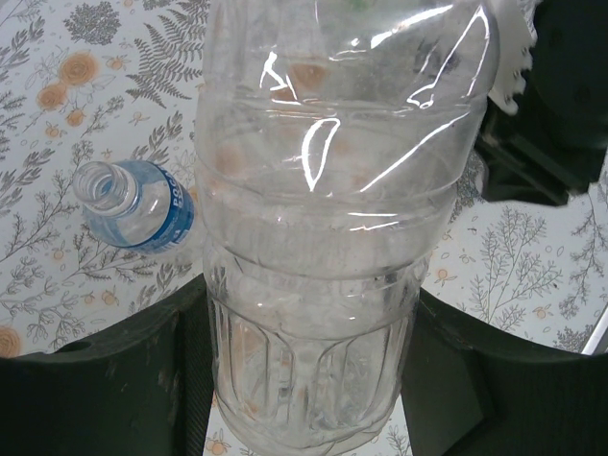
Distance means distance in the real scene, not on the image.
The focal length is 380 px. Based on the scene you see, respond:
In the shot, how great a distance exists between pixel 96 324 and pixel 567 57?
392 millimetres

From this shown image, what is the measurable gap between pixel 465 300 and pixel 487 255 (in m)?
0.049

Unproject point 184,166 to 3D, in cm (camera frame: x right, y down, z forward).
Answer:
(-12.1, -6.2, 38.0)

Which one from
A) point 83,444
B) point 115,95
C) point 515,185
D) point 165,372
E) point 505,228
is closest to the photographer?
point 83,444

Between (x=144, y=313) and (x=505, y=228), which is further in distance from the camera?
(x=505, y=228)

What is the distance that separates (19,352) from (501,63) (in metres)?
0.457

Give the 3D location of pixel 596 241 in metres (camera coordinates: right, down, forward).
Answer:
(0.283, 0.013, 0.362)

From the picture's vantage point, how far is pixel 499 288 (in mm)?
352

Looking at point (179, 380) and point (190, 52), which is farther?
point (190, 52)

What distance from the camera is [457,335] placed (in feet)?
0.267

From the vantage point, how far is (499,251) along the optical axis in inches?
14.16

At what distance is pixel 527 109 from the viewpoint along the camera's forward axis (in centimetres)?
23.7

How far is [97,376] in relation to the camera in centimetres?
6.0

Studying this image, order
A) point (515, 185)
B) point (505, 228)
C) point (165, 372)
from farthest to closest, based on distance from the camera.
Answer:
point (505, 228) → point (515, 185) → point (165, 372)

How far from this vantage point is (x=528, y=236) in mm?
363

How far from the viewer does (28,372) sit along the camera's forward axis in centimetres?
4.6

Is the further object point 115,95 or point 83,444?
point 115,95

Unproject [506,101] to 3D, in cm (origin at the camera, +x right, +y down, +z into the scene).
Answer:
(12.8, -8.0, 23.7)

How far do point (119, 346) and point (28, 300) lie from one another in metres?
0.358

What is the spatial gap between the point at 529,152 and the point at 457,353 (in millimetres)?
220

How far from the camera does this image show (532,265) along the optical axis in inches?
14.04

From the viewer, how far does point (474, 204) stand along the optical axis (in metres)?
0.370

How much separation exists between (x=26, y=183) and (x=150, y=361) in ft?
1.297
